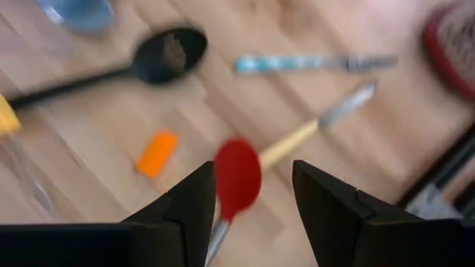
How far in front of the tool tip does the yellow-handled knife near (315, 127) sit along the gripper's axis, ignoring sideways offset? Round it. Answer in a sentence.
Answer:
The fingertips would come level with the yellow-handled knife near (315, 127) after a forward move of 21 centimeters.
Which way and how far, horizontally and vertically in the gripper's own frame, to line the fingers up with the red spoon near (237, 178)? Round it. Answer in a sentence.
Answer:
To center the red spoon near (237, 178) on the tool axis, the gripper moves 1 centimeter to the left and 11 centimeters down.
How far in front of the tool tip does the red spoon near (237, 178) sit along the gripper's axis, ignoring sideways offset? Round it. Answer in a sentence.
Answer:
The fingertips would come level with the red spoon near (237, 178) after a forward move of 17 centimeters.
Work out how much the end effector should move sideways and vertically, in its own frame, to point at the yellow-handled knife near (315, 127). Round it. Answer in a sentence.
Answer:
In the gripper frame, pointing the fingers straight at the yellow-handled knife near (315, 127) calls for a shift of 10 centimeters to the right and 5 centimeters down.
